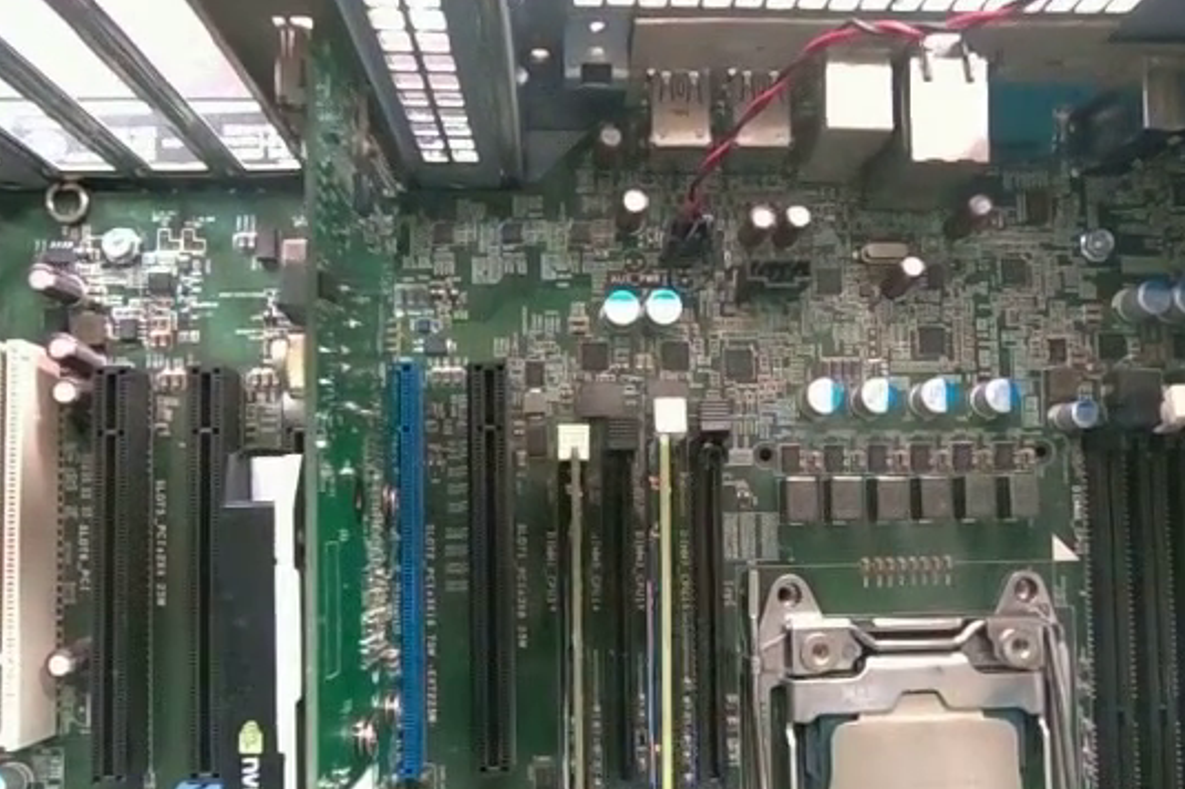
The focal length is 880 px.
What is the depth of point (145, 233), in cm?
20.0
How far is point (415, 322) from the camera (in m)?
0.202
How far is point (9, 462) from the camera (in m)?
0.181
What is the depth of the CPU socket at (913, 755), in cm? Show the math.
Actual size ≈ 7.5 cm
Endpoints: (751, 755), (1077, 755)
Apparent size = 1077 - 751 = 326 px
Distance = focal length * actual size / apparent size = 880 * 7.5 / 326 = 20.2 cm
